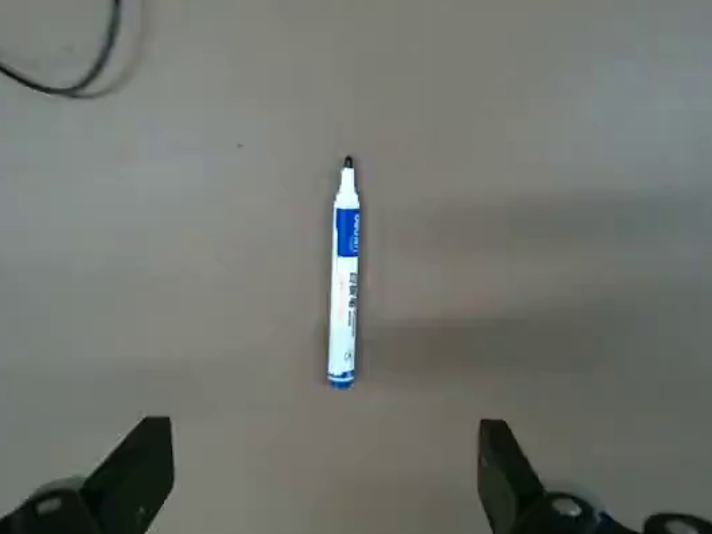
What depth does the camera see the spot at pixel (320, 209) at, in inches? 12.3 inches
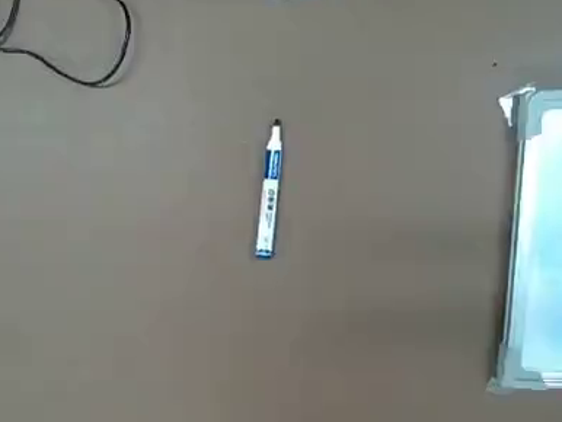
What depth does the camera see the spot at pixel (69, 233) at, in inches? 22.4 inches
